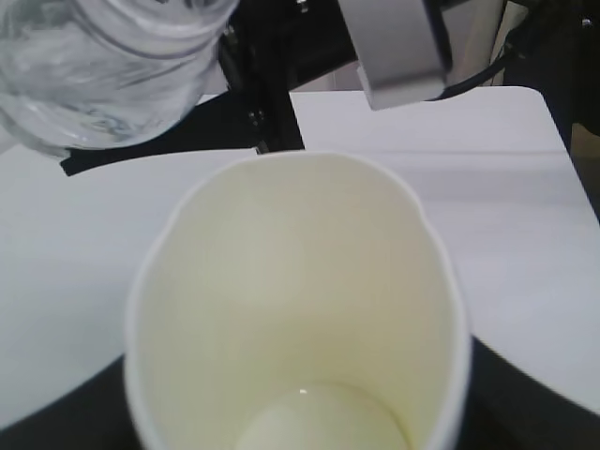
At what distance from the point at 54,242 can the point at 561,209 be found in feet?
1.26

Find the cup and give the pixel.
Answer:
(300, 310)

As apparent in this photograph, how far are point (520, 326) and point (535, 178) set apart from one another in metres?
0.16

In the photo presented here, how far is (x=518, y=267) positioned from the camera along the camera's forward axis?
11.43 inches

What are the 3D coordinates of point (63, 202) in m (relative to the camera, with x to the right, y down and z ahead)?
(-0.216, -0.007, 0.424)

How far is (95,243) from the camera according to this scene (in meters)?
0.36

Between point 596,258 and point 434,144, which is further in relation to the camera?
point 434,144

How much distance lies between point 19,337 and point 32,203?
18.1 cm

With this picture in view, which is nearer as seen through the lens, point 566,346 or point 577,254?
point 566,346

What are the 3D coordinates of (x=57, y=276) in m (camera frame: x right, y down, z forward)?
(-0.173, 0.047, 0.333)

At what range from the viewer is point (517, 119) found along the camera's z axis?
1.511ft

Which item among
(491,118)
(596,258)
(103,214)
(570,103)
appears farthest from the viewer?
(570,103)

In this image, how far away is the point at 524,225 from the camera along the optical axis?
324mm

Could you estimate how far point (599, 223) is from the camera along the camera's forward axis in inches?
12.55

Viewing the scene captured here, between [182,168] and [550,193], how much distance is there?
324mm

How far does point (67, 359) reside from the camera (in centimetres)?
26.6

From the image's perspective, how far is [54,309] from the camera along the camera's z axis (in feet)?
0.99

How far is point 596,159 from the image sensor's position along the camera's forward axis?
3.676 ft
